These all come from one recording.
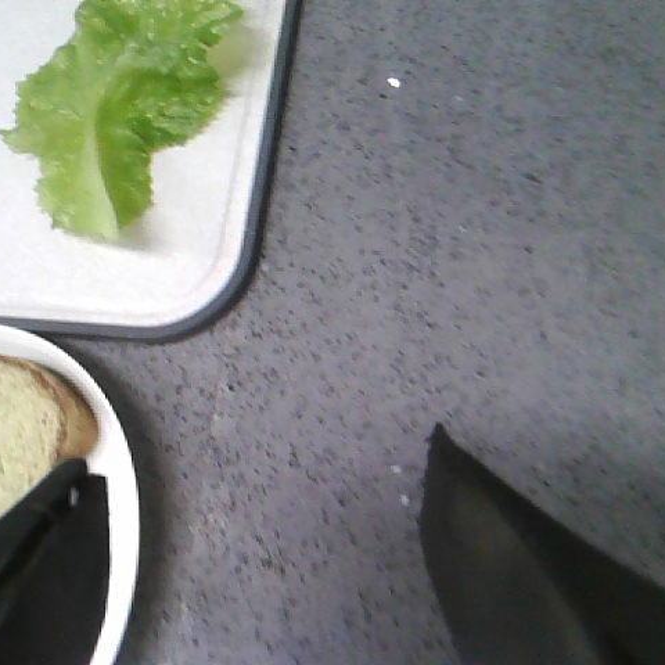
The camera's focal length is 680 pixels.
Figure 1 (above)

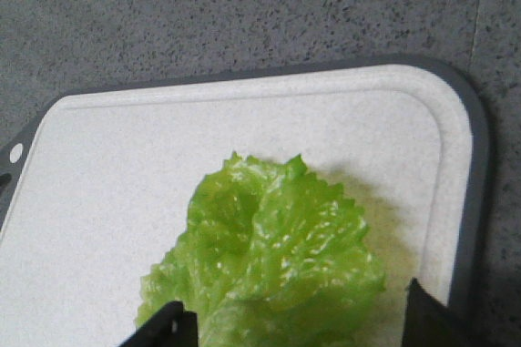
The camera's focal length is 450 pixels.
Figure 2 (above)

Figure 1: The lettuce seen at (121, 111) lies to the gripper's left.
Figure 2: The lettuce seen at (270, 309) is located 3 centimeters from the end effector's fingertips.
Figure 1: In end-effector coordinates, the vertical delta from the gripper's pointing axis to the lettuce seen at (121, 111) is 5 centimeters up.
